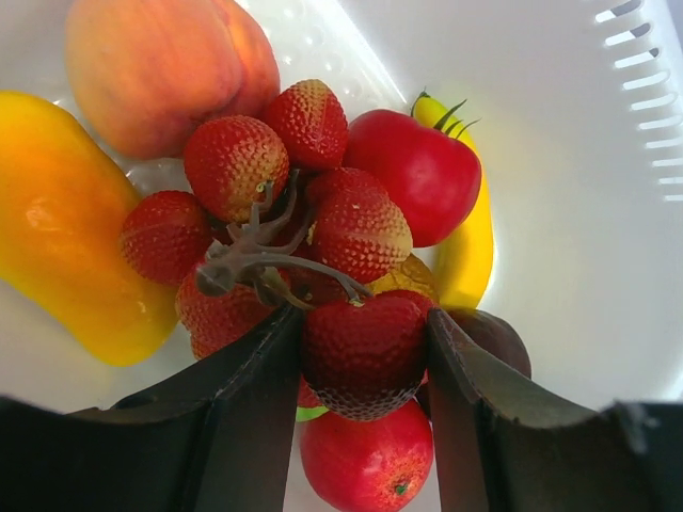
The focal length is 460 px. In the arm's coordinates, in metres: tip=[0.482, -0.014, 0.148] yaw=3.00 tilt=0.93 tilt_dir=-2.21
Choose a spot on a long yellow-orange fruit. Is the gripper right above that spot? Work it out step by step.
Long yellow-orange fruit: pixel (37, 213)
Spot straight below the gripper: (363, 314)
Offset right in the picture ≈ -0.090 m
Offset up in the picture ≈ 0.032 m
Picture right, in the arm's axes = (cos(yaw), sin(yaw)) = (cos(3.00), sin(3.00)) = (-0.990, 0.141)
Picture up, in the arm's axes = (-sin(yaw), cos(yaw)) = (-0.141, -0.990)
Move = offset right · picture right + offset up · picture up = -0.090 · (-0.990, 0.141) + 0.032 · (-0.141, -0.990) = (0.085, -0.044) m
New position = tip + move = (0.482, -0.014) + (0.085, -0.044) = (0.567, -0.058) m
Length of the move = √(0.085² + (-0.044)²) = 0.096 m
Lined up (within 0.02 m)? 0.096 ≥ 0.02, so no
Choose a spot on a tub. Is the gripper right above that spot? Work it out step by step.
Tub: pixel (613, 268)
Spot straight below the gripper: (363, 314)
Offset right in the picture ≈ 0.199 m
Offset up in the picture ≈ -0.001 m
Picture right, in the arm's axes = (cos(yaw), sin(yaw)) = (cos(3.00), sin(3.00)) = (-0.990, 0.141)
Picture up, in the arm's axes = (-sin(yaw), cos(yaw)) = (-0.141, -0.990)
Move = offset right · picture right + offset up · picture up = 0.199 · (-0.990, 0.141) + (-0.001) · (-0.141, -0.990) = (-0.197, 0.029) m
New position = tip + move = (0.482, -0.014) + (-0.197, 0.029) = (0.285, 0.015) m
Length of the move = √((-0.197)² + 0.029²) = 0.199 m
Lined up (within 0.02 m)? 0.199 ≥ 0.02, so no
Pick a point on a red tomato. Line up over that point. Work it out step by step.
Red tomato: pixel (414, 164)
Spot straight below the gripper: (363, 314)
Offset right in the picture ≈ 0.063 m
Offset up in the picture ≈ 0.055 m
Picture right, in the arm's axes = (cos(yaw), sin(yaw)) = (cos(3.00), sin(3.00)) = (-0.990, 0.141)
Picture up, in the arm's axes = (-sin(yaw), cos(yaw)) = (-0.141, -0.990)
Move = offset right · picture right + offset up · picture up = 0.063 · (-0.990, 0.141) + 0.055 · (-0.141, -0.990) = (-0.070, -0.046) m
New position = tip + move = (0.482, -0.014) + (-0.070, -0.046) = (0.412, -0.060) m
Length of the move = √((-0.070)² + (-0.046)²) = 0.084 m
Lined up before the move (within 0.02 m)? 0.084 ≥ 0.02, so no
